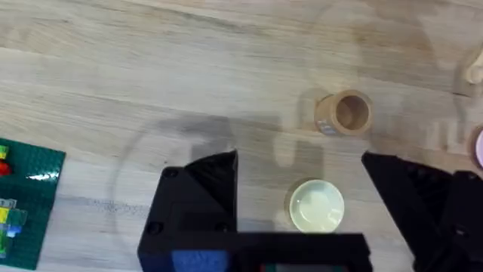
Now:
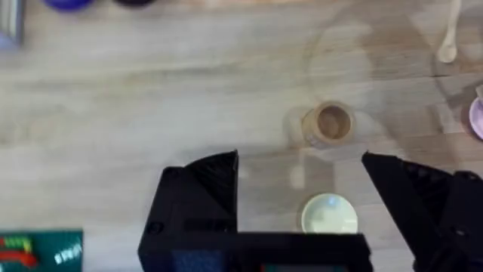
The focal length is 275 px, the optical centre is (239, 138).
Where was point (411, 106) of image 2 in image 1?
[426, 116]
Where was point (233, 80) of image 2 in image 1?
[258, 42]
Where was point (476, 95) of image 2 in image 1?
out of view
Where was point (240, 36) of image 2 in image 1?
out of view
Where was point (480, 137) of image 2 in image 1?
[480, 163]
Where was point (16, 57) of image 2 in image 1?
out of view
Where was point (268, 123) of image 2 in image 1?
[282, 96]
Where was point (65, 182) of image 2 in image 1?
[56, 102]
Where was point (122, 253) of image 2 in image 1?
[102, 189]
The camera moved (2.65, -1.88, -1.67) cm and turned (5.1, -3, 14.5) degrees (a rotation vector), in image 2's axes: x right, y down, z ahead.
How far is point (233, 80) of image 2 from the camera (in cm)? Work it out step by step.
Match in image 1: (258, 42)
Lens distortion: small
Corrected for the turn = (258, 42) rotated by (-5.1, 3, -14.5) degrees = (251, 65)
Parallax in x = 251 − 233 = 18 px
Pixels from centre = 251 − 239 = 12 px
Depth = (focal length × move right − pixels from centre × move ahead) ÷ parallax = (275 × 2.65 − 12 × (-1.67)) ÷ 18 = (728.75 − (-20.04)) ÷ 18 = 748.79 ÷ 18 = 41.6 cm
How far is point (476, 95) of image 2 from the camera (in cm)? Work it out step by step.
Match in image 1: out of view, so can't triangulate
Depth ≈ 42.1 cm
